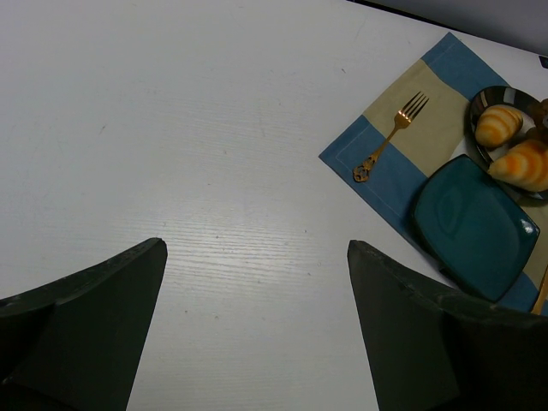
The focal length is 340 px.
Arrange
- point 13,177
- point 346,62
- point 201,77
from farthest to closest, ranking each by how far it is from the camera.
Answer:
1. point 346,62
2. point 201,77
3. point 13,177

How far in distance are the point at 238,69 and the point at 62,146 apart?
264 mm

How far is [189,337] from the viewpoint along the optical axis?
1.202 ft

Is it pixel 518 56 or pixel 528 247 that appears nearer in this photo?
pixel 528 247

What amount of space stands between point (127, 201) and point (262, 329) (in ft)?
0.718

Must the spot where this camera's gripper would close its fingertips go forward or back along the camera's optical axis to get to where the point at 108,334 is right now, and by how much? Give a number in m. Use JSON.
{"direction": "back", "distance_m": 0.050}

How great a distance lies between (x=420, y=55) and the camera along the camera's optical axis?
0.614m

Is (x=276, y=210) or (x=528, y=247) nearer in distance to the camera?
(x=276, y=210)

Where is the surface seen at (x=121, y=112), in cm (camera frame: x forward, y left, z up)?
(43.4, 19.0, 12.5)

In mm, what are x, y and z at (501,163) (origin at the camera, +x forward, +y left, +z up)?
(502, -353, 69)

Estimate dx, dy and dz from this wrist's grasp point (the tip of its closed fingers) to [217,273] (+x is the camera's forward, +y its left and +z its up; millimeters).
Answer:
(247, 54, -60)

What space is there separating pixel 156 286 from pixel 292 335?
28.9 cm

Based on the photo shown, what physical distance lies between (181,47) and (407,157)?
37.9 cm

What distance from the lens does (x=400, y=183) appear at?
0.503 metres

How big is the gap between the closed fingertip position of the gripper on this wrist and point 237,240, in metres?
0.269

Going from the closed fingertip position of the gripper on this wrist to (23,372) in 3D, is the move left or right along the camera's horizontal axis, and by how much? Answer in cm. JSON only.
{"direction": "left", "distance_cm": 4.3}

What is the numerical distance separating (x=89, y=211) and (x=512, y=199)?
0.608 m

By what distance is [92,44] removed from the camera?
0.457m

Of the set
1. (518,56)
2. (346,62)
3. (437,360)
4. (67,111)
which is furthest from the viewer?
(518,56)

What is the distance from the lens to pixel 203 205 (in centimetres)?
41.9

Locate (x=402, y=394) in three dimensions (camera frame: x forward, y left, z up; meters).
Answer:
(0.091, -0.037, -0.051)

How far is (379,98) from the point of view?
55.0 centimetres

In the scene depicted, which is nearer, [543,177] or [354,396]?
[354,396]

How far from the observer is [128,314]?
11.3cm

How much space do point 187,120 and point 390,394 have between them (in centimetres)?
42.1

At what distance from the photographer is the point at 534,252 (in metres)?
0.525

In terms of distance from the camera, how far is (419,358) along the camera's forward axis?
0.263 feet
